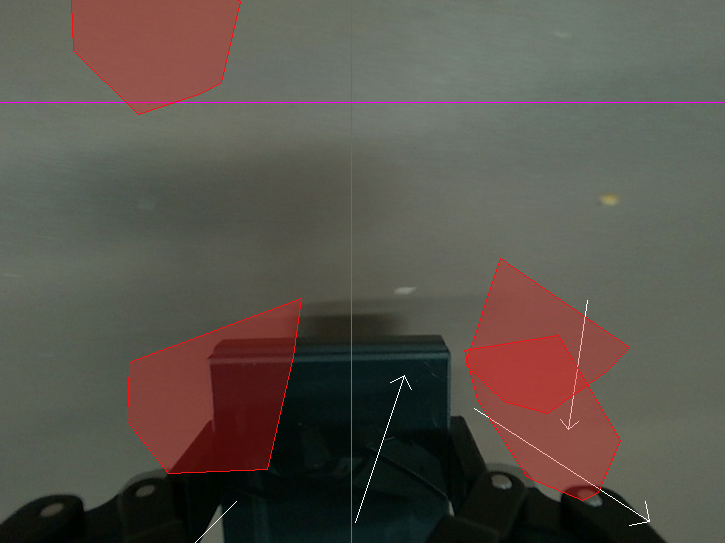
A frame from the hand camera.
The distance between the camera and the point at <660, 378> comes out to 19.1 centimetres.
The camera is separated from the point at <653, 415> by 19.6 centimetres.
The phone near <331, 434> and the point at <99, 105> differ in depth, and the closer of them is the phone near <331, 434>.
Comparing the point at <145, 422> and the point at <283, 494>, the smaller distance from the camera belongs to the point at <283, 494>.
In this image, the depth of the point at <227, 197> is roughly 15.8 centimetres.
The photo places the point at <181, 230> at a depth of 16.0 centimetres.
